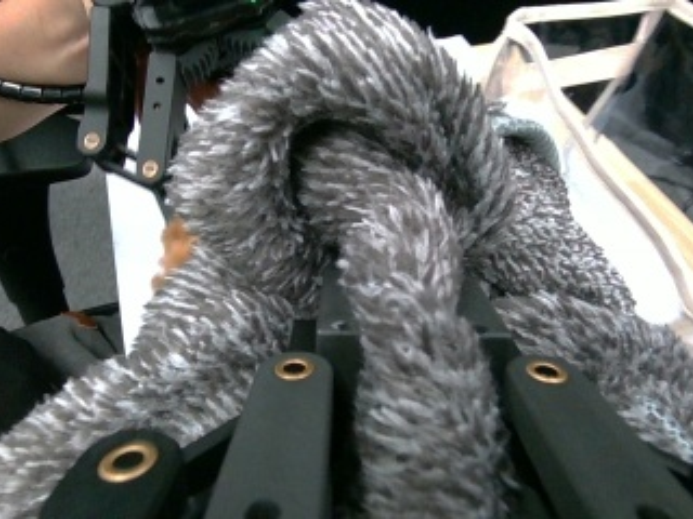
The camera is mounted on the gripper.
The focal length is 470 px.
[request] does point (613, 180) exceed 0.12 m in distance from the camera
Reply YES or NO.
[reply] YES
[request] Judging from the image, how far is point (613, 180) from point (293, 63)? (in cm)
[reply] ~21.4 cm
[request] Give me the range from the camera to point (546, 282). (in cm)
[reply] ~10.8 cm
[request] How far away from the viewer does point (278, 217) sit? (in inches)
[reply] ~3.6 in
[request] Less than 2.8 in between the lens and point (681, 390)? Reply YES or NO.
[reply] NO
